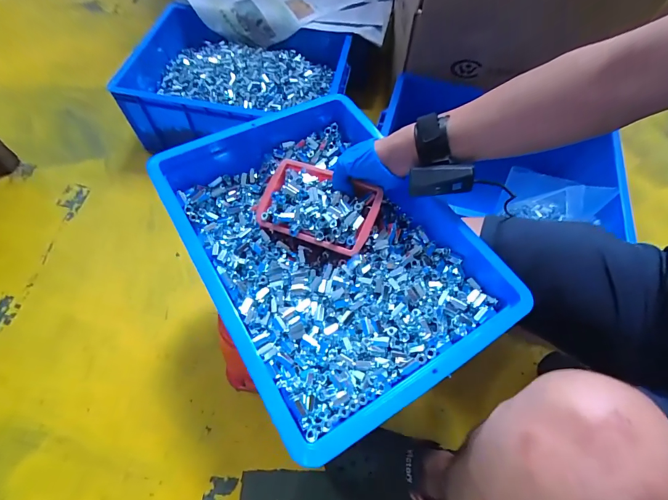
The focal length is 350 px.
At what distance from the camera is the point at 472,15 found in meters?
0.673

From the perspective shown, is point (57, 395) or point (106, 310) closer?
point (57, 395)

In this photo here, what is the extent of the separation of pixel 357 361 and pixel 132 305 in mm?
503

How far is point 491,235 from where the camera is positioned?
49.8cm

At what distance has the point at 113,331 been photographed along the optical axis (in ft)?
2.128

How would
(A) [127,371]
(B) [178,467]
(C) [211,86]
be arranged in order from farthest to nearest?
(C) [211,86] > (A) [127,371] > (B) [178,467]

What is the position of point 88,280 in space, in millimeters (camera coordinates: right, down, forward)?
(-485, 60, 691)

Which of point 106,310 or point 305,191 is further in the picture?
point 106,310

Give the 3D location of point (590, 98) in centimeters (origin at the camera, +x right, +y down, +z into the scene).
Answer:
(23.4, -13.9, 32.0)

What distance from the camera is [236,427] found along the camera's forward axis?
1.943ft

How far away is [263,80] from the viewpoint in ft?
2.683

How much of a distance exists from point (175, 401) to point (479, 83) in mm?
861

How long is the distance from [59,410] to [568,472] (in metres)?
0.716

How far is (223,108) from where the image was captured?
0.707 meters

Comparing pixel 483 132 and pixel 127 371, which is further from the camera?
pixel 127 371

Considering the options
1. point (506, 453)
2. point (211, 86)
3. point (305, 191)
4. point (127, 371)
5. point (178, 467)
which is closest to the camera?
point (506, 453)

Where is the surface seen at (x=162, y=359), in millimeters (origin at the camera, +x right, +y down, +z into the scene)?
(-311, 198, 634)

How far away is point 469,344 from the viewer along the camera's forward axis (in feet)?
1.190

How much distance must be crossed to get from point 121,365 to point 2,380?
188mm

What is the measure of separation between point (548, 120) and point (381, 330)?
28.0 centimetres

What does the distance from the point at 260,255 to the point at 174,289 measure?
328mm

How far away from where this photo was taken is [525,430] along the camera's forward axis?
22.5 cm

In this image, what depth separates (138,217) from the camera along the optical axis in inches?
29.99
